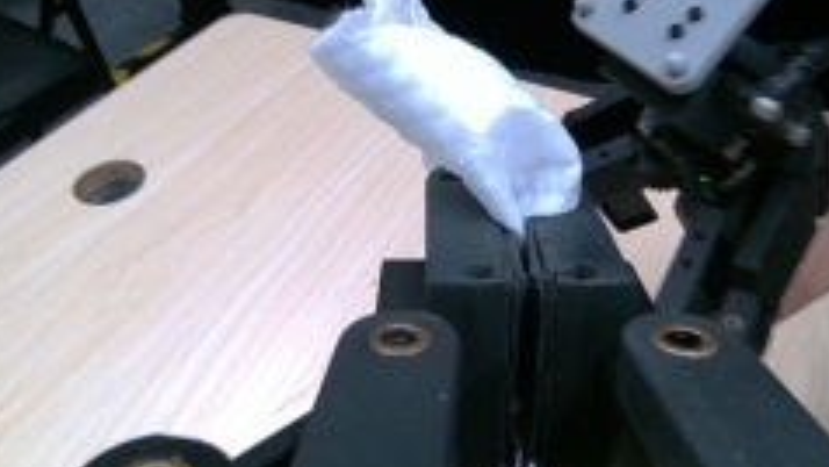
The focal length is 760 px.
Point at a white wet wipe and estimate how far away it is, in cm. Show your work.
Location: (447, 116)
Edges: (353, 10), (561, 211)
Span in pixels = √((561 − 353)² + (211 − 10)²) = 289 px
True span ≈ 4.2 cm
Depth = focal length × true span ÷ span in pixels = 760 × 4.2 ÷ 289 = 11.0 cm
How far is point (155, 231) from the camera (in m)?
0.496
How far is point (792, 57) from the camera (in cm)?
22.8
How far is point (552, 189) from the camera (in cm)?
10.0
